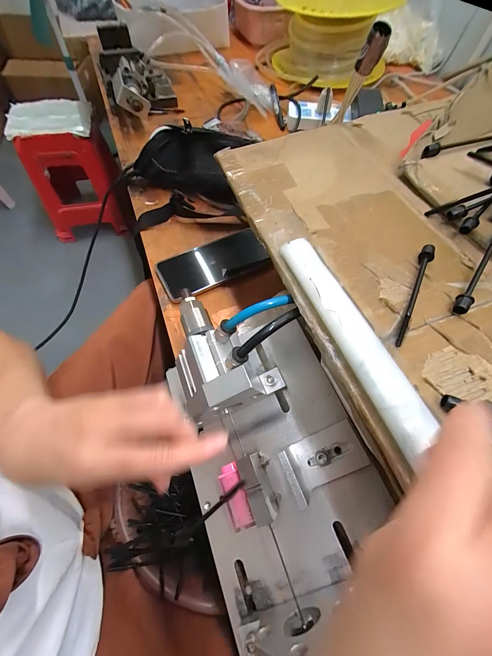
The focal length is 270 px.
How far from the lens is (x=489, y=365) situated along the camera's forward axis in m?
0.179

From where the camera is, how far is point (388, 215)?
252 millimetres

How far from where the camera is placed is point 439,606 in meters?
0.064

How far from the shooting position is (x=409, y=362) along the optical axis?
179mm

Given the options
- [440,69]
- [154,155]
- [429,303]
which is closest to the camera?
[429,303]

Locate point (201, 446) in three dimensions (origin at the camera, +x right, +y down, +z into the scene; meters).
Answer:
(-0.029, 0.078, 0.173)

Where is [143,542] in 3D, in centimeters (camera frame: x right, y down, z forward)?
(-14.4, 30.2, 37.2)

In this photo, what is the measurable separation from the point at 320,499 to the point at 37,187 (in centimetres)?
167.0

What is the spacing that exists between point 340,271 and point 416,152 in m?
0.174

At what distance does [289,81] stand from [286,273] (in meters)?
0.748

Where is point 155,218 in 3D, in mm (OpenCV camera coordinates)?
(-148, -180, 435)

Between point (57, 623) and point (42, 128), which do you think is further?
point (42, 128)

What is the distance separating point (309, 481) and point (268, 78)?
939mm

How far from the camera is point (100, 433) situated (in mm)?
164

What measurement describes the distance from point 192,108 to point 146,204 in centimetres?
44.5

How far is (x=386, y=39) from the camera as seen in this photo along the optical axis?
0.856ft

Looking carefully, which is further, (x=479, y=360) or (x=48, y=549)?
(x=48, y=549)

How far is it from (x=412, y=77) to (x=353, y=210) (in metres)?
0.814

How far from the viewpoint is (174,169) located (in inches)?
17.72

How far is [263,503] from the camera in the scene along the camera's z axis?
20.7cm

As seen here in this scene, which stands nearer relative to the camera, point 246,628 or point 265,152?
point 246,628

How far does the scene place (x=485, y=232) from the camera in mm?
227

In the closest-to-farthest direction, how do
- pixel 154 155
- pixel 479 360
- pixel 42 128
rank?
1. pixel 479 360
2. pixel 154 155
3. pixel 42 128
